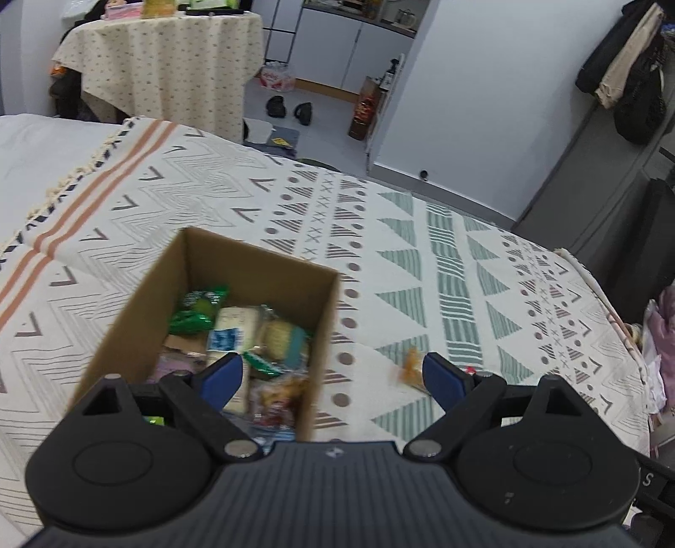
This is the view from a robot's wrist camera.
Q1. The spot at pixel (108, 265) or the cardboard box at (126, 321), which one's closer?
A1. the cardboard box at (126, 321)

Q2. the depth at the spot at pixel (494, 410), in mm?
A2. about 79 mm

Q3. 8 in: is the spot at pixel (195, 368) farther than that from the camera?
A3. yep

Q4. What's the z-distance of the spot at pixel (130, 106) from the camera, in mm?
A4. about 554 mm

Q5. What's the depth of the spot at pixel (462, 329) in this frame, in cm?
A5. about 40.6 cm

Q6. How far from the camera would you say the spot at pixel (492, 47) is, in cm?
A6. about 95.9 cm

